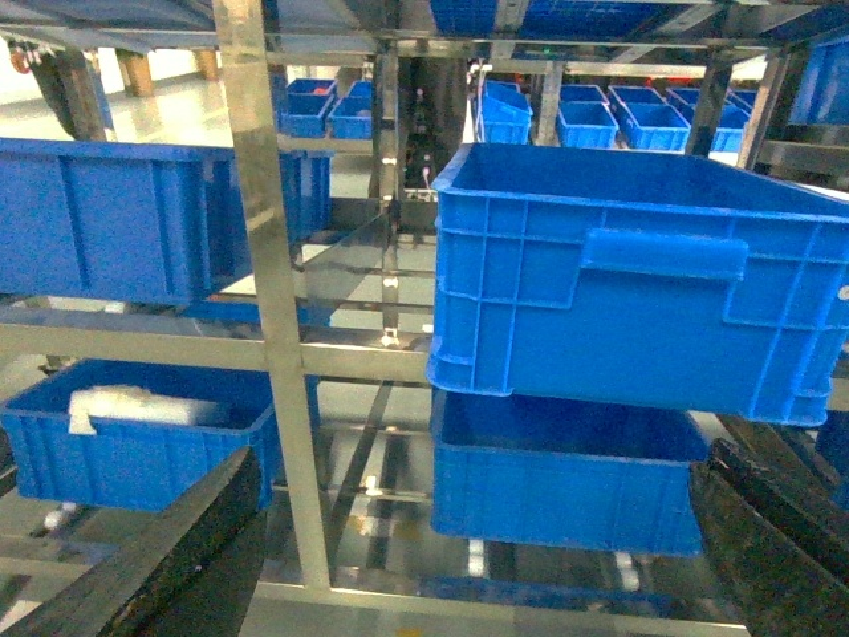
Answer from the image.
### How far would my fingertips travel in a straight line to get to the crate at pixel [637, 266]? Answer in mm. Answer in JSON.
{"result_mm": 313}

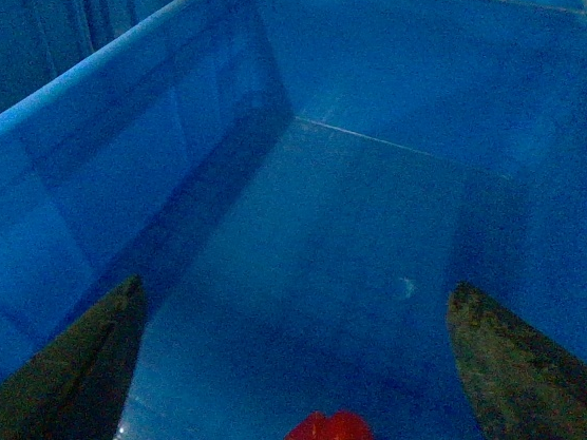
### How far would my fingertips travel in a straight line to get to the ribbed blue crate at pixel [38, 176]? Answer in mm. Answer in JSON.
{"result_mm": 214}

